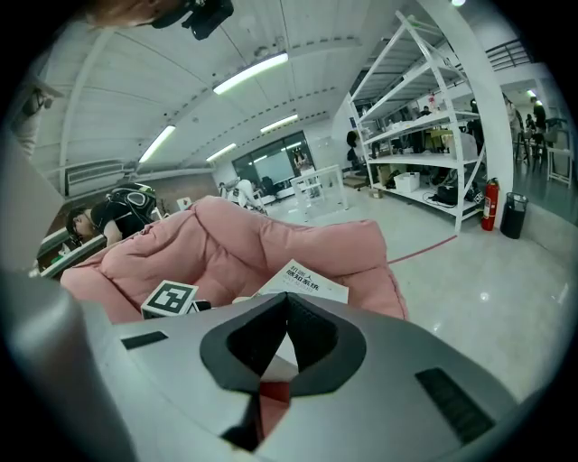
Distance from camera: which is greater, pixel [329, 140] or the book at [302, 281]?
Pixel [329, 140].

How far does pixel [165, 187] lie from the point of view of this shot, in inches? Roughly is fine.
127 inches.

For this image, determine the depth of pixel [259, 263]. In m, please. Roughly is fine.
0.48 meters.

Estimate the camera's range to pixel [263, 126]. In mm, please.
3900 millimeters.

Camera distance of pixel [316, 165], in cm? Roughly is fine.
459 centimeters.

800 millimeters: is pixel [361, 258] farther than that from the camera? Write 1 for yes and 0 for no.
0

